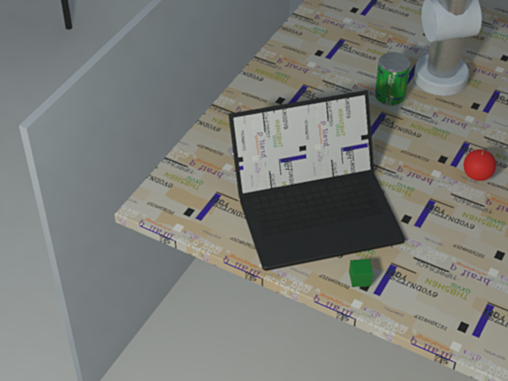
The cube at [360, 272] lies at roughly 2.01 meters from the camera.
The spot at [43, 356] lies at roughly 2.96 meters from the camera.
The spot at [1, 218] lies at roughly 3.34 meters from the camera.
The can at [392, 78] lies at roughly 2.35 meters from the camera.
The laptop at [310, 181] lies at roughly 2.21 meters from the camera.
The spot at [315, 160] lies at roughly 2.20 meters from the camera.
From where the picture was taken, the spot at [440, 44] is about 2.36 meters away.
Along the camera's viewing axis, the spot at [296, 140] is 2.17 meters out.
